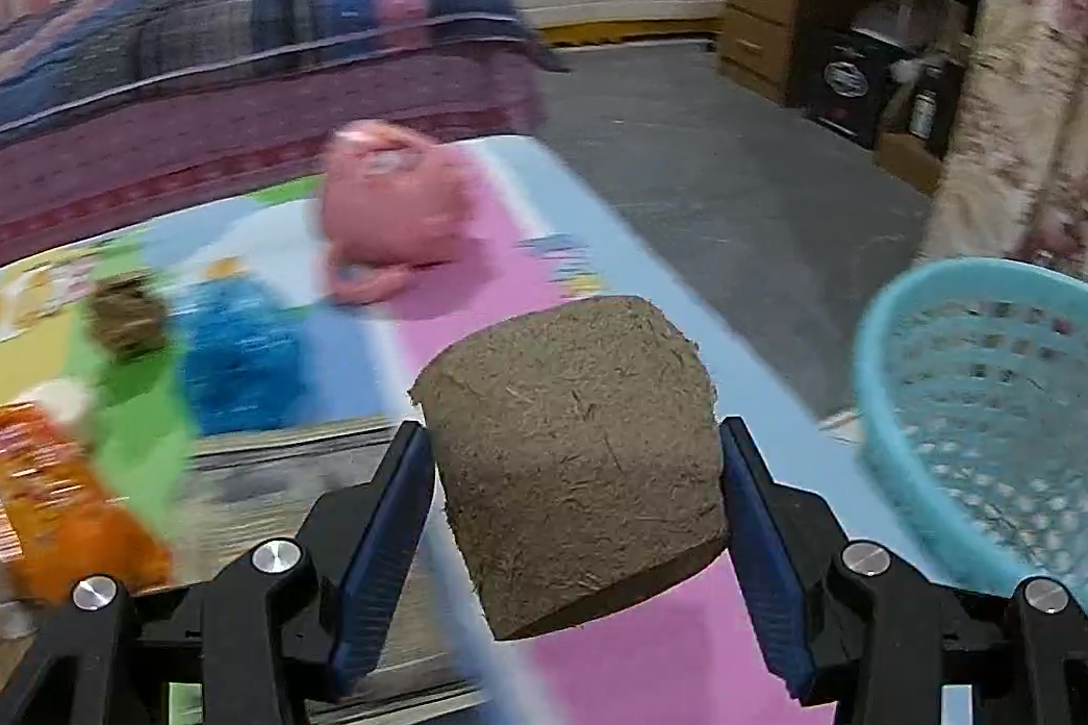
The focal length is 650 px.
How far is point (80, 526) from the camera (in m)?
0.181
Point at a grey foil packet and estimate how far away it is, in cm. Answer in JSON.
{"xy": [299, 448], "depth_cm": 22.8}
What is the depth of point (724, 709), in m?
0.167
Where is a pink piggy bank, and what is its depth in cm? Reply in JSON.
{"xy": [393, 208], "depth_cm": 32.8}
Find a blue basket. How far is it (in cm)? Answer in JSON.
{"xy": [1048, 448], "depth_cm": 35.2}
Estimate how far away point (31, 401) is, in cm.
22.4
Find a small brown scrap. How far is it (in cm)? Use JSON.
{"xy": [127, 323], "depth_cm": 27.9}
